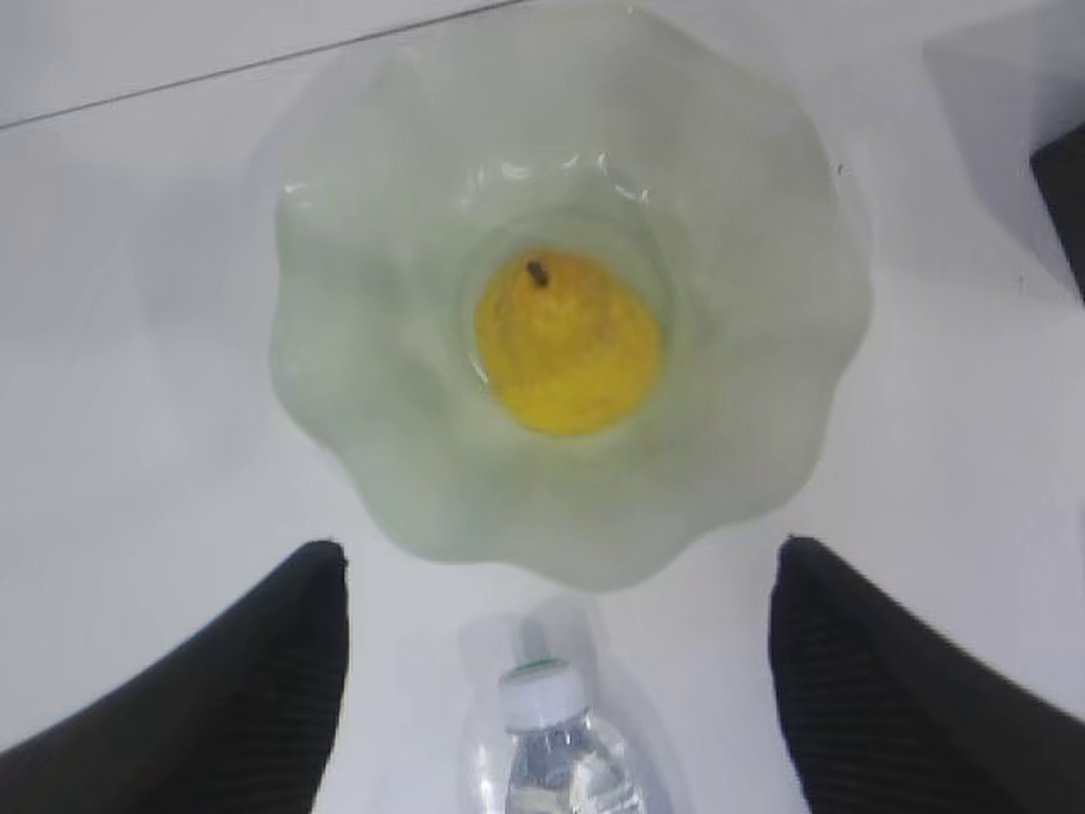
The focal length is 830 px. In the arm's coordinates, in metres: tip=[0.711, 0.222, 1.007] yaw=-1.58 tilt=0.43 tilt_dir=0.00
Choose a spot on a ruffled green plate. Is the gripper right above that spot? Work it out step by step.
Ruffled green plate: pixel (375, 426)
Going straight down, the gripper lands at: (553, 491)
Offset right in the image ≈ -0.075 m
Offset up in the image ≈ 0.026 m
Image right, in the arm's axes = (cos(yaw), sin(yaw)) = (cos(-1.58), sin(-1.58)) = (-0.009, -1.000)
Image up, in the arm's axes = (-sin(yaw), cos(yaw)) = (1.000, -0.009)
Move = offset right × image right + offset up × image up = -0.075 × (-0.009, -1.000) + 0.026 × (1.000, -0.009) = (0.027, 0.075) m
New position = tip + move = (0.711, 0.222) + (0.027, 0.075) = (0.738, 0.297) m
Distance to move = √(0.027² + 0.075²) = 0.080 m
Lined up (within 0.02 m)? 0.080 ≥ 0.02, so no
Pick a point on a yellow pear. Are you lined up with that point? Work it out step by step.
Yellow pear: pixel (568, 340)
Going straight down, the gripper lands at: (553, 491)
Offset right in the image ≈ 0.004 m
Offset up in the image ≈ 0.059 m
Image right, in the arm's axes = (cos(yaw), sin(yaw)) = (cos(-1.58), sin(-1.58)) = (-0.009, -1.000)
Image up, in the arm's axes = (-sin(yaw), cos(yaw)) = (1.000, -0.009)
Move = offset right × image right + offset up × image up = 0.004 × (-0.009, -1.000) + 0.059 × (1.000, -0.009) = (0.059, -0.005) m
New position = tip + move = (0.711, 0.222) + (0.059, -0.005) = (0.770, 0.217) m
Distance to move = √(0.059² + (-0.005)²) = 0.059 m
Lined up (within 0.02 m)? 0.059 ≥ 0.02, so no
